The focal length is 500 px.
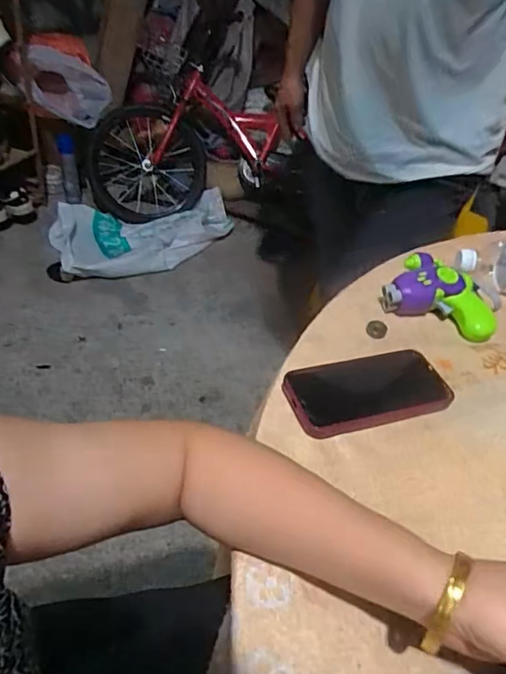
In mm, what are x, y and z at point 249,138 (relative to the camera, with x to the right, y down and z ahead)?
(-13, -746, 1890)

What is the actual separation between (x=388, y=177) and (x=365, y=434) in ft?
1.864

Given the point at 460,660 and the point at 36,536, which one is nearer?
the point at 36,536

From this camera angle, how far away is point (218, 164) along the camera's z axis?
1.933m

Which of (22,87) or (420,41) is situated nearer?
(420,41)

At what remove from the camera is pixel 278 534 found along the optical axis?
34.0 centimetres

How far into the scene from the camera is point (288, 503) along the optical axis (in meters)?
0.343

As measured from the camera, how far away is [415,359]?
525mm

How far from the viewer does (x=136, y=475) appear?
0.330 metres

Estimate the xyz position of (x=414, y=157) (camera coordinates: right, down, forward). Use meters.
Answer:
(0.277, -0.308, 0.867)

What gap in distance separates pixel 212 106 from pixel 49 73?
21.27 inches

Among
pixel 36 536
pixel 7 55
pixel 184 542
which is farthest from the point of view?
pixel 7 55

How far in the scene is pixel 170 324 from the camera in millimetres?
1613

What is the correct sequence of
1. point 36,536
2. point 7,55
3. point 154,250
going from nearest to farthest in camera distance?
point 36,536 → point 7,55 → point 154,250

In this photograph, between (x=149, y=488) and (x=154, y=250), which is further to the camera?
(x=154, y=250)

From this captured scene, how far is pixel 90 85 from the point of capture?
1.607 metres

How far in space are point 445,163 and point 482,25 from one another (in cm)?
20.3

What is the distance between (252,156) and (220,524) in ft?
5.703

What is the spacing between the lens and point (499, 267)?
663 millimetres

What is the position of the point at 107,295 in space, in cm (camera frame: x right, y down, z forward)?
(-47.3, -13.6, 163.4)

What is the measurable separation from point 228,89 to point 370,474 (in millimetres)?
1914

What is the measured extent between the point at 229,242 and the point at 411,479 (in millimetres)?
1517

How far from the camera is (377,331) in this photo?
57.0 cm
